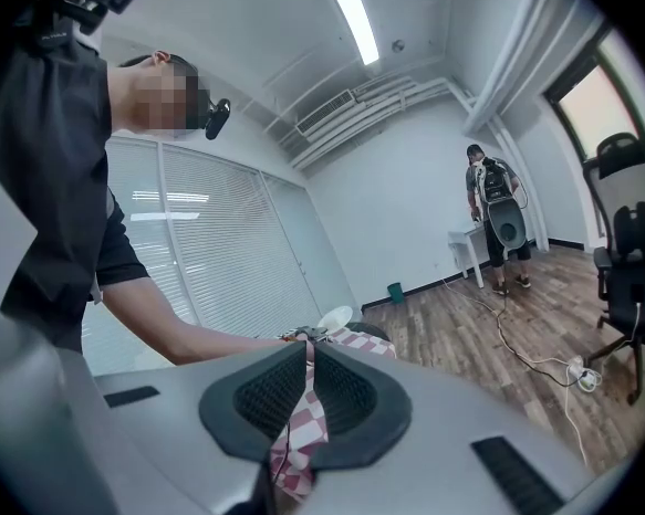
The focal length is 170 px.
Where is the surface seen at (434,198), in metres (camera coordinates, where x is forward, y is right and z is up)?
(2.204, 1.678, 0.889)

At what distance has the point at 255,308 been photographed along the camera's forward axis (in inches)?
41.92

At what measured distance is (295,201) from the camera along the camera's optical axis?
2.219m

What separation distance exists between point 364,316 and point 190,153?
2.966 meters

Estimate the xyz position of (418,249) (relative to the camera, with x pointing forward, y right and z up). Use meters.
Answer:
(2.408, 1.487, 0.133)

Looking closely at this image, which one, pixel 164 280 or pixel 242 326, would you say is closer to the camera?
pixel 164 280

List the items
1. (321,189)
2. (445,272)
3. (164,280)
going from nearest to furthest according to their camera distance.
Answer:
1. (164,280)
2. (445,272)
3. (321,189)

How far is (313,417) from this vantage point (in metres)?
0.364

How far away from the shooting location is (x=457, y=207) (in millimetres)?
2092

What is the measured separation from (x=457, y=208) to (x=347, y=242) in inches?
70.53

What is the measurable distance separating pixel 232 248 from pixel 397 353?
1719 millimetres

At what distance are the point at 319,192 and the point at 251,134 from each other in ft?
4.616

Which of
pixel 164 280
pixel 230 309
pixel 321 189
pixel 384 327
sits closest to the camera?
pixel 164 280

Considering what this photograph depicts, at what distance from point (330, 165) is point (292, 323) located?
2.575 m

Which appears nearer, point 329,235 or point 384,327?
point 384,327

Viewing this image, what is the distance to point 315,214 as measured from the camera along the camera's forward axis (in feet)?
8.663

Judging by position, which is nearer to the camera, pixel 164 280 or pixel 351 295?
pixel 164 280

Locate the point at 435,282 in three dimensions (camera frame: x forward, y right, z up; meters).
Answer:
(2.373, 1.787, -0.383)

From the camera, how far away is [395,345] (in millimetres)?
1550

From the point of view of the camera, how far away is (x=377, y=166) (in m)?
2.426

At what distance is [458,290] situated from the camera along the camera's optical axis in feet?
6.328

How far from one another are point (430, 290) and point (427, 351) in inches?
55.65

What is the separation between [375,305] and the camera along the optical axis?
9.075 feet
